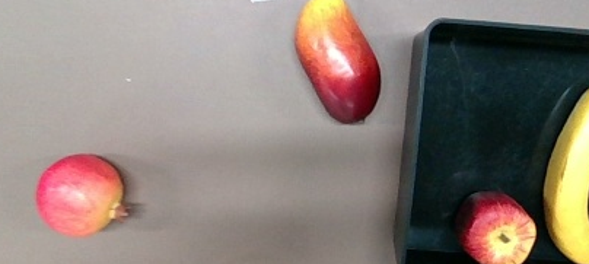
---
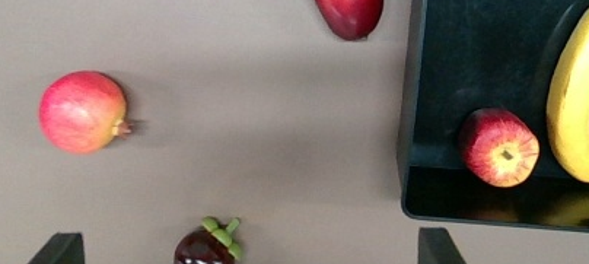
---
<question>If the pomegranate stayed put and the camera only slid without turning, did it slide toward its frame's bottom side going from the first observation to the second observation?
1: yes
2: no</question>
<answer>1: yes</answer>
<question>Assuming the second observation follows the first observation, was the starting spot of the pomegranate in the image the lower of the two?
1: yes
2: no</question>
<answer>1: yes</answer>
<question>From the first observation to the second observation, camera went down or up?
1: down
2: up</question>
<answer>1: down</answer>
